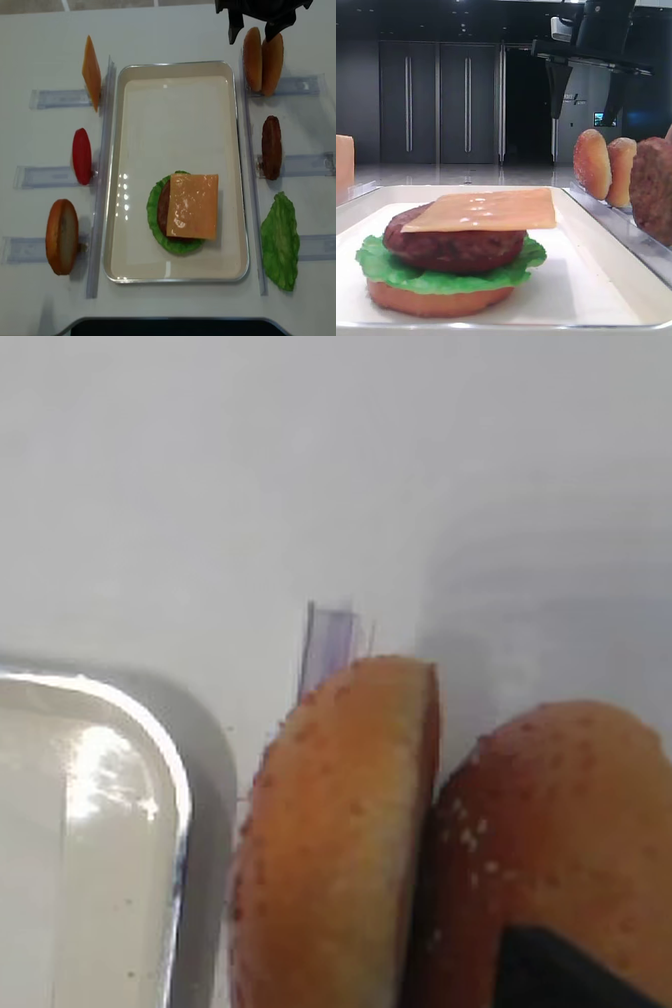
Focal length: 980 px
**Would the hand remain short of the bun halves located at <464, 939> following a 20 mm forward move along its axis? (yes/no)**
yes

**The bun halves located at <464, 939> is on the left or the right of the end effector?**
right

